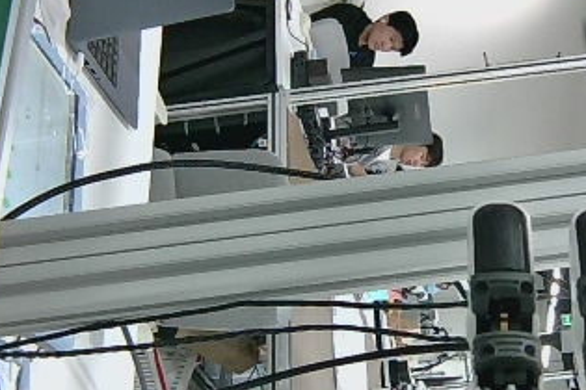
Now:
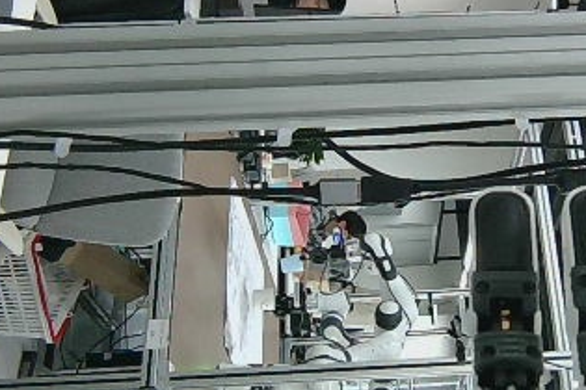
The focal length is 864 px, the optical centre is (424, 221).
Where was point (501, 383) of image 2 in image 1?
on the gripper
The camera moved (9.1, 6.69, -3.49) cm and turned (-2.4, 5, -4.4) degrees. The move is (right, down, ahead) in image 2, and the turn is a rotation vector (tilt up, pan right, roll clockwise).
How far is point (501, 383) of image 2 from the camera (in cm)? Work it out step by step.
Same point in image 1: it moves with the camera, so can't triangulate
Estimated depth ≈ 21.2 cm
